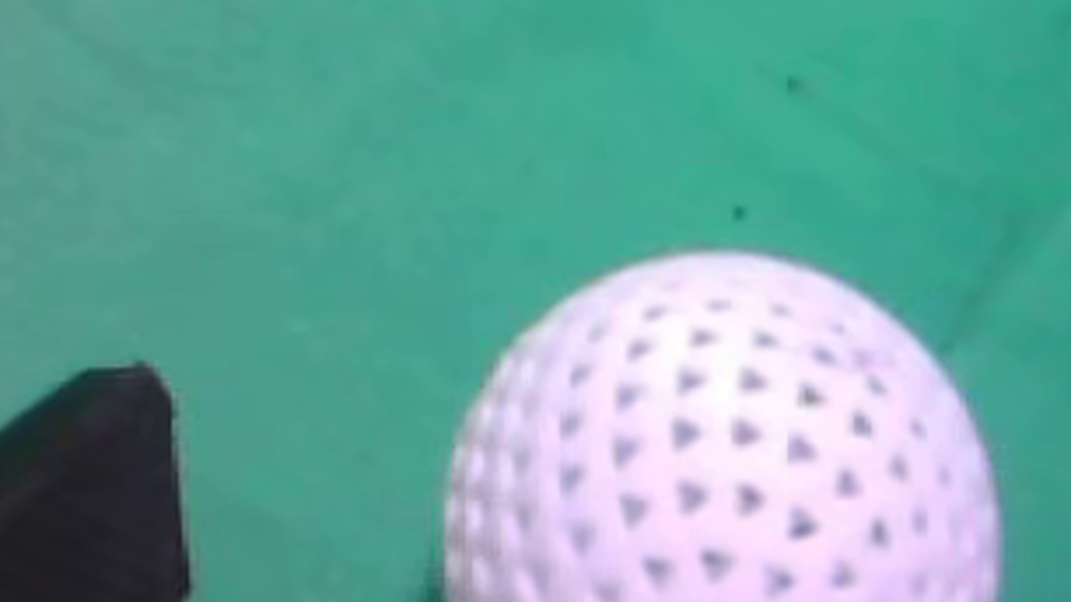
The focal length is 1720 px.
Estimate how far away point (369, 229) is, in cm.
14.4
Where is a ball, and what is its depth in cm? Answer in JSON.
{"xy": [726, 530], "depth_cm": 10.7}
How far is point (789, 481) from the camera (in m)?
0.108
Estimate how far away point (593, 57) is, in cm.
14.8
